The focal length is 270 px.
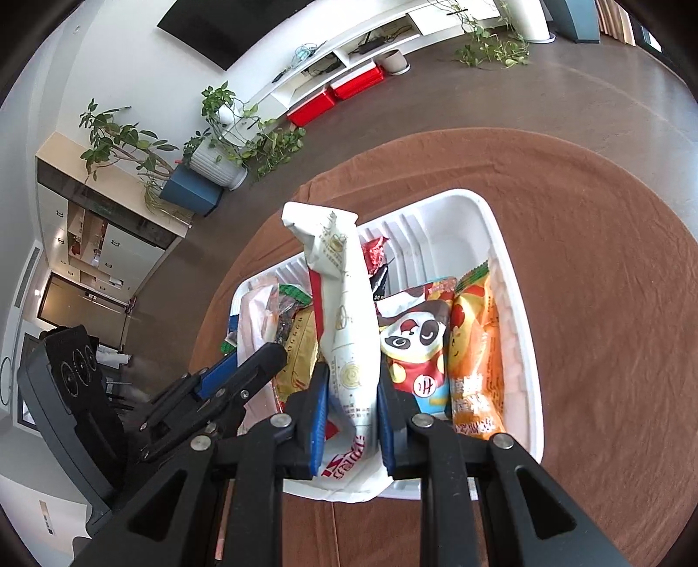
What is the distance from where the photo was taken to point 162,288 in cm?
233.8

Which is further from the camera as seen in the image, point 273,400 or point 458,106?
point 458,106

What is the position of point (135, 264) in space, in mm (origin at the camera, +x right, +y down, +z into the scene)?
(-2821, -501, 2649)

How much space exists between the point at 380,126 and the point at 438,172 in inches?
44.41

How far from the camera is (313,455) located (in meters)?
0.068

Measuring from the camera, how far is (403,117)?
38.88 inches

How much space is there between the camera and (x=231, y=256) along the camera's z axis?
1476mm

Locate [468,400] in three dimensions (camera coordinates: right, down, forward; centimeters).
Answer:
(5.6, 4.6, 11.1)

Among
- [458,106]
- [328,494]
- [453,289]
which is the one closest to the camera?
[328,494]

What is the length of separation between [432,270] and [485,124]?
3.151 ft

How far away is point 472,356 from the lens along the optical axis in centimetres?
11.7

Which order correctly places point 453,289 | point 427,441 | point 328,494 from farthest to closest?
1. point 453,289
2. point 328,494
3. point 427,441

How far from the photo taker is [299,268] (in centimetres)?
22.3

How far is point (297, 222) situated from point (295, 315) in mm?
85

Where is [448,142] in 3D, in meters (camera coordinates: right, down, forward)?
(0.091, -0.148, 0.202)

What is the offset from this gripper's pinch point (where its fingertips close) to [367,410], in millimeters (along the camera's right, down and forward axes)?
(5, 4, -36)

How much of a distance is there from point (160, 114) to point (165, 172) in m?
0.538

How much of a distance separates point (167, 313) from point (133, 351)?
1.549m

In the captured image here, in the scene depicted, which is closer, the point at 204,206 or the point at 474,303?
the point at 474,303

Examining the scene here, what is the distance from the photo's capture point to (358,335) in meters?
0.100

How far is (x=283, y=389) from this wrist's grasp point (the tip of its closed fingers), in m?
0.059

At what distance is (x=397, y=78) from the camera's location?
112.8 cm

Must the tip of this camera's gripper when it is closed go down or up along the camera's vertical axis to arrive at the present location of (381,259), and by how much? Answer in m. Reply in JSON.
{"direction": "up", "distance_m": 0.065}

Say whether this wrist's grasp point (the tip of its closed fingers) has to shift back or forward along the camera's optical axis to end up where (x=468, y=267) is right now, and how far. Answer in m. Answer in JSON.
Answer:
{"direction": "forward", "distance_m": 0.031}

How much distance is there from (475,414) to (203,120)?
2245mm

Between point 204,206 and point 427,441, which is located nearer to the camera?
point 427,441

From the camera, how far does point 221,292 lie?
34.9cm
